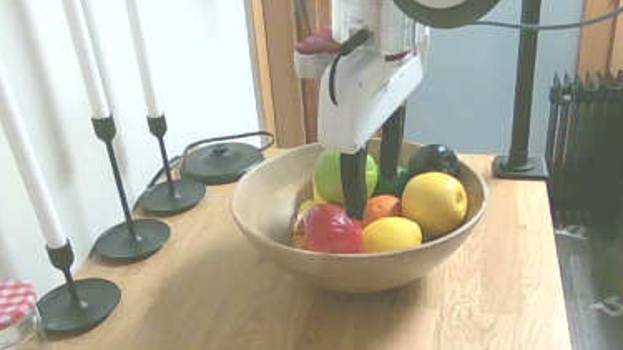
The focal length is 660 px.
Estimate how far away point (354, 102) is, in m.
0.561
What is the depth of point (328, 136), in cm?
58.2
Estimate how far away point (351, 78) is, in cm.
55.5
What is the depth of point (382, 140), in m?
0.725
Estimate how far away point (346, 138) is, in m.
0.575
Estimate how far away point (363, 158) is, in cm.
62.9
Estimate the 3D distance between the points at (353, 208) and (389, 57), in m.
0.160
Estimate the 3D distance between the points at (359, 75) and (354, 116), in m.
0.035
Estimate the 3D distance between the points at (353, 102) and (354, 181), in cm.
11.2
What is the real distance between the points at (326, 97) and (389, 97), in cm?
9.4
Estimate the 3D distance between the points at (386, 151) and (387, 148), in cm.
0.5
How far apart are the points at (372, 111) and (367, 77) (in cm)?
4.1
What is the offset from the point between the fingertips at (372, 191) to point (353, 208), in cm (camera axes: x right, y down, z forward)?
-2.3, 1.8, -3.7
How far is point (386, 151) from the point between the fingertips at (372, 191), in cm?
5.0
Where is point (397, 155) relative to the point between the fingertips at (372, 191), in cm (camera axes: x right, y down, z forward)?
2.9, -4.1, 1.4
